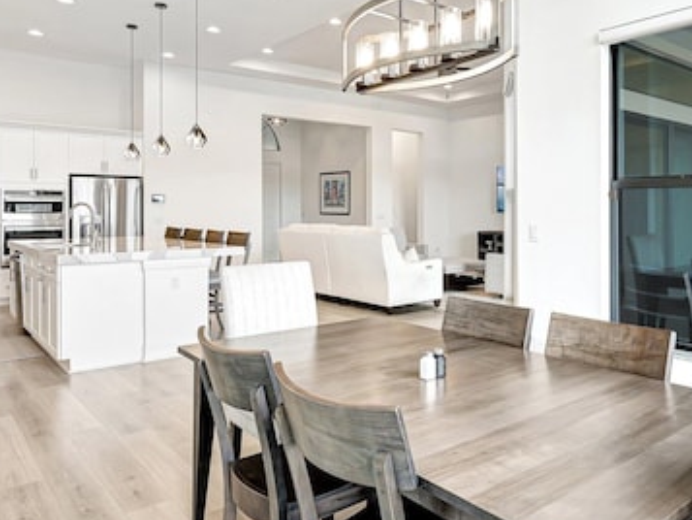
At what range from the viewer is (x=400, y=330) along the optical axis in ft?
8.81

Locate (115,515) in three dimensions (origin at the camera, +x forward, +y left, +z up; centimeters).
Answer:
(273, 91, -103)

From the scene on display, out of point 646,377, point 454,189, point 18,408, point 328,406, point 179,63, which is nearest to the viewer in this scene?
point 328,406

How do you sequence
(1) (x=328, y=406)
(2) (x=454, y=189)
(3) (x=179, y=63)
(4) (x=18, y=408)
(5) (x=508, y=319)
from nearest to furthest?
1. (1) (x=328, y=406)
2. (5) (x=508, y=319)
3. (4) (x=18, y=408)
4. (3) (x=179, y=63)
5. (2) (x=454, y=189)

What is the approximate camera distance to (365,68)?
8.13 feet

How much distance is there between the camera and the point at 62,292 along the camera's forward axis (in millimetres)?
4877

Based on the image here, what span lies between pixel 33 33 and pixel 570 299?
673 cm

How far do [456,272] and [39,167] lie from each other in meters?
5.75

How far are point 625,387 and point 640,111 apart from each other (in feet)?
6.43

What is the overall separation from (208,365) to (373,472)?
80 centimetres

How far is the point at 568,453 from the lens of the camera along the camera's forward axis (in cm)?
132

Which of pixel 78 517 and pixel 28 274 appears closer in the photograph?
pixel 78 517

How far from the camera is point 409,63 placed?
2.47 meters

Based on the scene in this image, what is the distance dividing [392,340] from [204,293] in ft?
10.8

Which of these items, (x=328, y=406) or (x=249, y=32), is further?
(x=249, y=32)

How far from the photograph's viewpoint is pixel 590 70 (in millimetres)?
3108

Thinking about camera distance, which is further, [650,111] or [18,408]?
[18,408]

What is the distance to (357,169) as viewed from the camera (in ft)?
36.1

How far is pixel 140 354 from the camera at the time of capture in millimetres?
5219

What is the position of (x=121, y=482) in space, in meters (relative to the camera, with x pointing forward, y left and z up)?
(3.04, 0.99, -1.00)

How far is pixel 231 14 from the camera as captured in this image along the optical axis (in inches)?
246

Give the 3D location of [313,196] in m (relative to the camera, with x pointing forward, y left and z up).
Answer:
(12.29, 0.60, 1.29)

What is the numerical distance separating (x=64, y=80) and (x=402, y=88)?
7.16m
